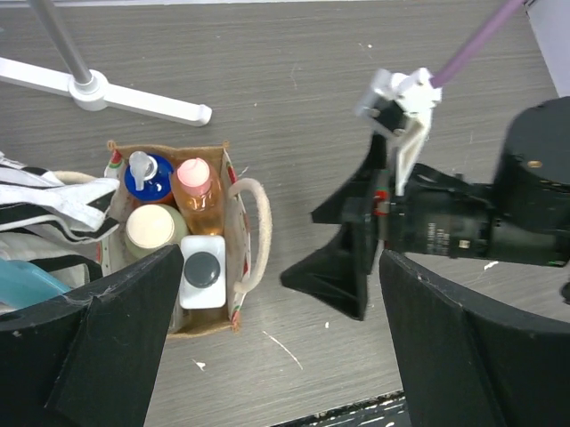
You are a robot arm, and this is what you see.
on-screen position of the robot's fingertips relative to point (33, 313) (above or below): above
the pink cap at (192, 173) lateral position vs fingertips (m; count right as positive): -0.09
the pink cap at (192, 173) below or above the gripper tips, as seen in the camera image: above
